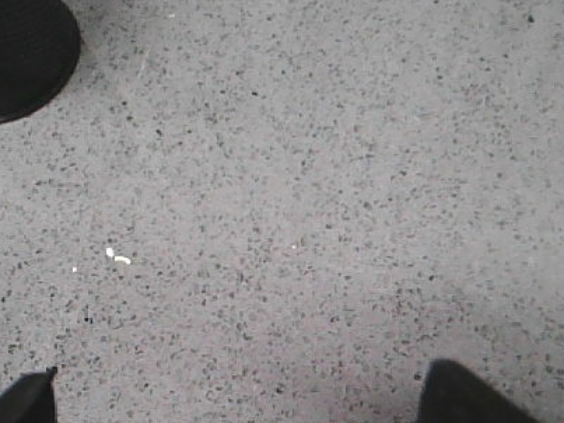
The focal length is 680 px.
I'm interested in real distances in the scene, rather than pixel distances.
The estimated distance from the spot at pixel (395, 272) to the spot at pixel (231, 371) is 8.1 cm.
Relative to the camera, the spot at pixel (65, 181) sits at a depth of 32.2 cm.
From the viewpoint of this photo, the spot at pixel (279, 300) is 29.3 cm away.
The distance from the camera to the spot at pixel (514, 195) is 30.2 cm.
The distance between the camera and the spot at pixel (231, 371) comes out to 28.3 cm.
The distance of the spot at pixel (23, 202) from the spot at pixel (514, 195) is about 22.3 cm.
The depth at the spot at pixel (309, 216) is 30.6 cm.
